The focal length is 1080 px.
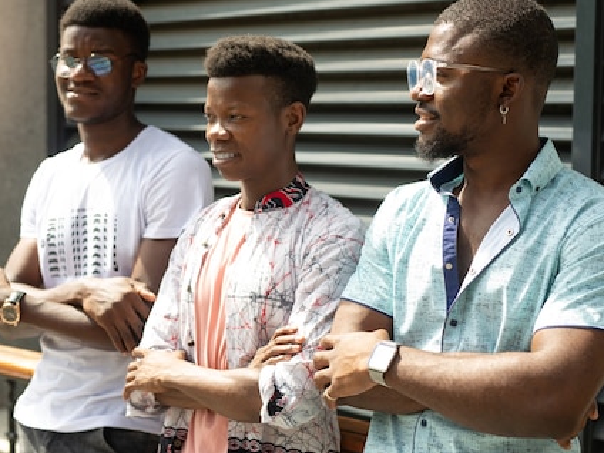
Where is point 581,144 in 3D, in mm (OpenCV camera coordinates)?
(960, -281, 3723)

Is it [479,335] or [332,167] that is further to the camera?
[332,167]

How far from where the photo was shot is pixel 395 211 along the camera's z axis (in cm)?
245

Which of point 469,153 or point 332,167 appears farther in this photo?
point 332,167

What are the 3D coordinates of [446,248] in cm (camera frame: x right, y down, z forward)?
(31, 5, 231)

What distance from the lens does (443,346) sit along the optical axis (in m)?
2.25

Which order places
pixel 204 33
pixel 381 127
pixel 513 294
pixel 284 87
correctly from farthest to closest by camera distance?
1. pixel 204 33
2. pixel 381 127
3. pixel 284 87
4. pixel 513 294

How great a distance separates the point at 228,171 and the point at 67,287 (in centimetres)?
77

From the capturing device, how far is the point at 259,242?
8.81 feet

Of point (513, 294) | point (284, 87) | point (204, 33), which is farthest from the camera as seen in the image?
point (204, 33)

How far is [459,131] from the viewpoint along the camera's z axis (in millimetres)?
2300

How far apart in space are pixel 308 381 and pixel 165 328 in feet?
1.70

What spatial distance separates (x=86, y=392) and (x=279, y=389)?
3.28 ft

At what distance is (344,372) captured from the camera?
7.51 feet

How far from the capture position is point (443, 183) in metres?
2.43

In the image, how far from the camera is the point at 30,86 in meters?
6.24

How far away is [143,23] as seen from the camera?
3.52 metres

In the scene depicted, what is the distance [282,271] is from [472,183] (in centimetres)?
52

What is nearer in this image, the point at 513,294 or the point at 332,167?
the point at 513,294

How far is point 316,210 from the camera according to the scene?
269cm

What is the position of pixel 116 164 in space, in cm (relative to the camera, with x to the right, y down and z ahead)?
(-58, -19, 336)

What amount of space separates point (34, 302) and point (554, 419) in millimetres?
1754

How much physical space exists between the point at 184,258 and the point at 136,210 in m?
0.45
